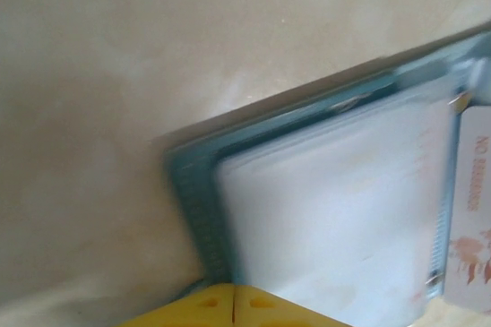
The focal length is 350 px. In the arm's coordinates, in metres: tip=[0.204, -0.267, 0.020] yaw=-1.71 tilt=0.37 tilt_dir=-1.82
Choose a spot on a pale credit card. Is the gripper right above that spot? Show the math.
Pale credit card: pixel (488, 215)
Going straight down, the gripper lands at: (226, 285)
Error right in the picture ≈ 0.083 m
Error up in the picture ≈ 0.011 m
Picture right, in the arm's axes = (cos(yaw), sin(yaw)) = (cos(-1.71), sin(-1.71)) = (-0.139, -0.990)
Picture up, in the arm's axes = (-sin(yaw), cos(yaw)) = (0.990, -0.139)
Move = error right × picture right + error up × picture up = 0.083 × (-0.139, -0.990) + 0.011 × (0.990, -0.139) = (-0.001, -0.084) m
Goal = tip + move = (0.204, -0.267) + (-0.001, -0.084) = (0.203, -0.351) m
Distance to move = √((-0.001)² + (-0.084)²) = 0.084 m
Lined up (within 0.02 m)? 0.084 ≥ 0.02, so no
